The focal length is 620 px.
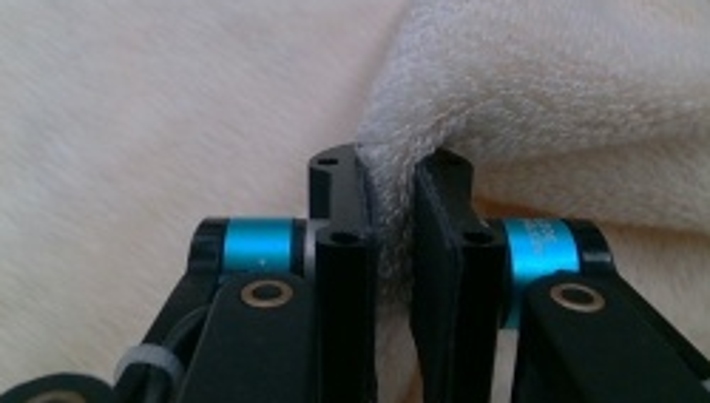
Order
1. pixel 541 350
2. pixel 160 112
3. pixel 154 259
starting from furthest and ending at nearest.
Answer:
1. pixel 160 112
2. pixel 154 259
3. pixel 541 350

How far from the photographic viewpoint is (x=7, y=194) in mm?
165

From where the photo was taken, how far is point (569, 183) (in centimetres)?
14.4

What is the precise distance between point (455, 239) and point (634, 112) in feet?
0.219

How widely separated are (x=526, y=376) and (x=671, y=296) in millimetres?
87

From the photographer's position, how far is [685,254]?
0.490ft

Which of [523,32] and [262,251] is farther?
[523,32]

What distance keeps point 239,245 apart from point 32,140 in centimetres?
12.0

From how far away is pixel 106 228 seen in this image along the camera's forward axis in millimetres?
163

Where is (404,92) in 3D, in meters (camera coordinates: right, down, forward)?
(0.010, -0.021, 0.120)

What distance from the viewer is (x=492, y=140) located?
12.8 cm

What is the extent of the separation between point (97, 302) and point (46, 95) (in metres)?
0.070

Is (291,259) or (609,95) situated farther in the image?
(609,95)

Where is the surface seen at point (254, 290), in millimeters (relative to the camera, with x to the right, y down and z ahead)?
(-12, 10, 73)

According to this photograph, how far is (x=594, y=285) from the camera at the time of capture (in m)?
0.077

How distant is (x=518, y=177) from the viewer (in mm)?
143

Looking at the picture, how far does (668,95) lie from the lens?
127 millimetres
